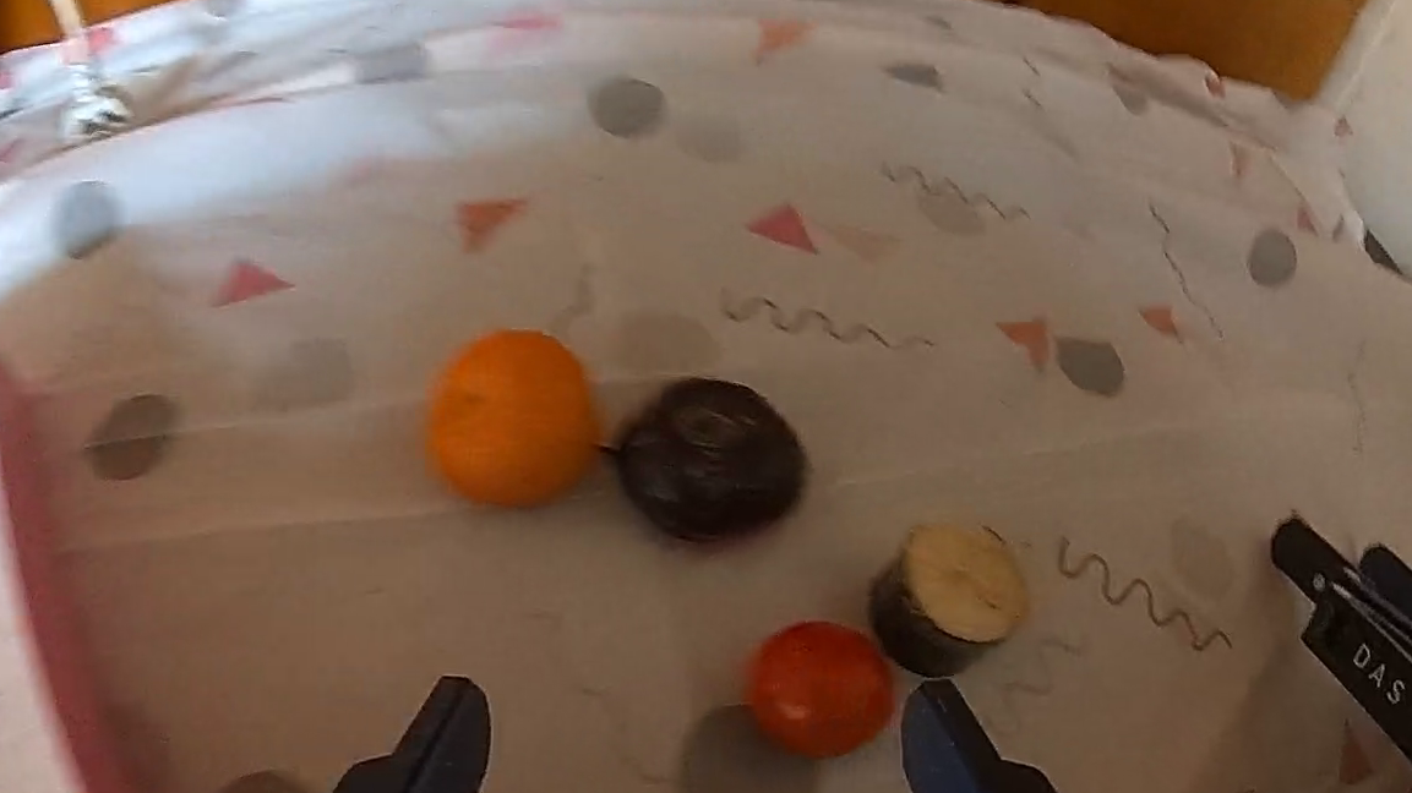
**If the photo is rotated 180 degrees, on which side of the small orange at (512,417) does the tomato at (818,683) appear, left or right?**
Left

**Measuring each object's horizontal distance from the right edge of the image, which is closer, the small orange at (512,417) or the tomato at (818,683)?**
The tomato

